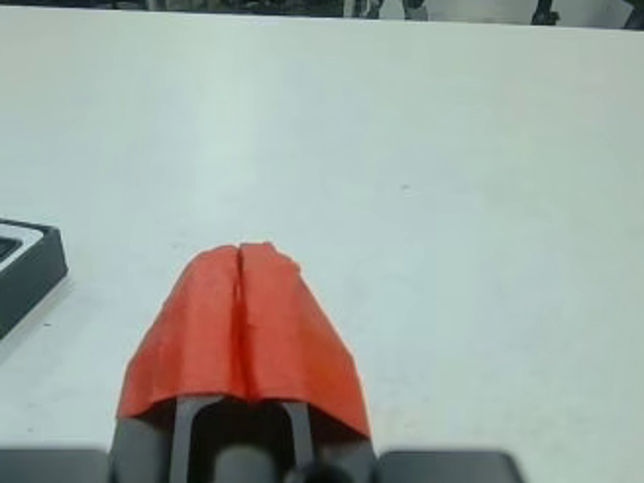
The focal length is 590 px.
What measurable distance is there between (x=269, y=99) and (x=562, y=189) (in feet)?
0.687

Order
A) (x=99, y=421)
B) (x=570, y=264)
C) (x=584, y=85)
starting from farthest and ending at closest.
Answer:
(x=584, y=85) → (x=570, y=264) → (x=99, y=421)

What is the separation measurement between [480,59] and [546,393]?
408mm

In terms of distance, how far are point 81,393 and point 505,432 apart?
0.411 ft

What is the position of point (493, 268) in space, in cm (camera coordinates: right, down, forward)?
(6.7, 1.1, 24.5)

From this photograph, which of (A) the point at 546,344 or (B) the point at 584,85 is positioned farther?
(B) the point at 584,85

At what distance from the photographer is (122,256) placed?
0.244 metres

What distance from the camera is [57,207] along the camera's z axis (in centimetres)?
28.1

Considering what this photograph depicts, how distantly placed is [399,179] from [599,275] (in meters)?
0.109

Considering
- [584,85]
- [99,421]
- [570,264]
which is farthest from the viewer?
[584,85]

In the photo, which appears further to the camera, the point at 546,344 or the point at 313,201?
the point at 313,201

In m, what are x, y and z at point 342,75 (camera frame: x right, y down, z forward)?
(0.014, -0.127, 0.482)

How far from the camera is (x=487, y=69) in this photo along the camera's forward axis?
510 millimetres

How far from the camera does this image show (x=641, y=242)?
0.271 meters

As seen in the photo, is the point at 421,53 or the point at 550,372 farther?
the point at 421,53

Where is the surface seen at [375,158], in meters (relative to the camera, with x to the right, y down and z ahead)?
(0.029, -0.045, 0.342)

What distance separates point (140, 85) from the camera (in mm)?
459

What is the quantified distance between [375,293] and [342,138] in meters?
0.164

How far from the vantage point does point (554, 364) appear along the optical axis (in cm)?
19.6

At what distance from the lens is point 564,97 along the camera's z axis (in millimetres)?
452

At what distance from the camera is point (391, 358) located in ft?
0.625

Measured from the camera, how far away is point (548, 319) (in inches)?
8.58

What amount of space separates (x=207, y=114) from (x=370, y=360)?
0.264 meters
